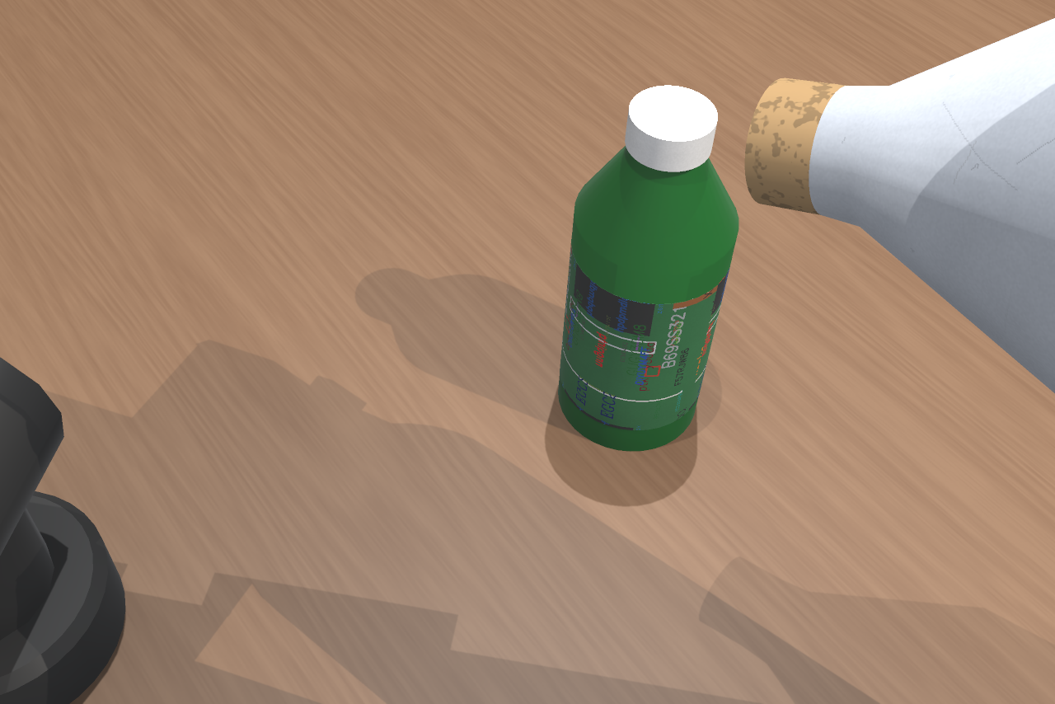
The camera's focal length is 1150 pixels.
<question>How far away does the bottle seen at (646, 276) sit from the point where this was shot?
A: 40 centimeters
B: 77 centimeters</question>
<answer>A: 40 centimeters</answer>
<question>How far away does the spot at (31, 414) sit from the point where this was shot?
A: 61 centimeters
B: 35 centimeters</question>
<answer>B: 35 centimeters</answer>
<question>How far away does the spot at (565, 570) sit from the point where this was shot?
A: 31 centimeters
B: 45 centimeters
C: 93 centimeters
D: 64 centimeters</question>
<answer>B: 45 centimeters</answer>
<question>How far away does the spot at (77, 502) sit from the point where this was shot?
A: 95 centimeters
B: 197 centimeters
C: 46 centimeters
D: 410 centimeters</question>
<answer>C: 46 centimeters</answer>
<question>How far away does the spot at (1021, 127) sit from the point where this was shot?
A: 21 centimeters
B: 10 centimeters
C: 44 centimeters
D: 5 centimeters</question>
<answer>A: 21 centimeters</answer>
<question>How far away does the spot at (587, 61) sit from the point where this was shot?
A: 66 centimeters
B: 36 centimeters</question>
<answer>A: 66 centimeters</answer>
<question>Where along the depth axis is the spot at (152, 327), counting from the camera?
A: 129 centimeters
B: 82 centimeters
C: 204 centimeters
D: 52 centimeters</question>
<answer>D: 52 centimeters</answer>
